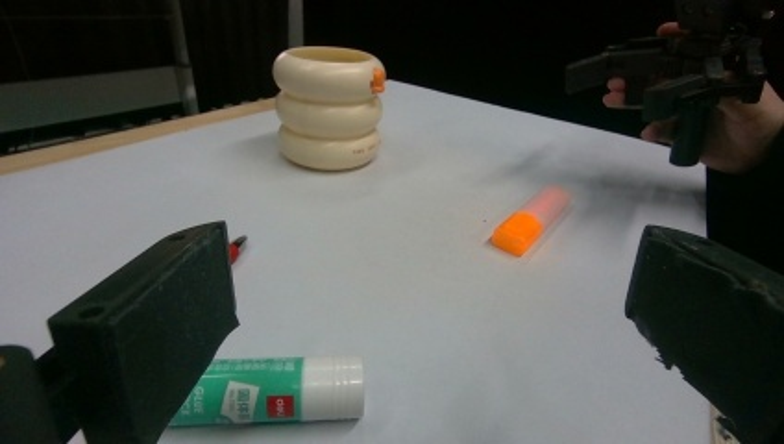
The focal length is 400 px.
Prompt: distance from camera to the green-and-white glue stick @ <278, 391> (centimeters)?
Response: ~15.9 centimeters.

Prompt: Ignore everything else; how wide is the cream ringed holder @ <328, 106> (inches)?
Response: ~3.8 inches.

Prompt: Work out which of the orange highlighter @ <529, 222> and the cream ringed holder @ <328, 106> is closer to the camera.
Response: The orange highlighter.

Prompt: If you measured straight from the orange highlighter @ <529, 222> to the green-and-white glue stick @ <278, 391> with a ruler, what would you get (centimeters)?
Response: ~21.8 centimeters.

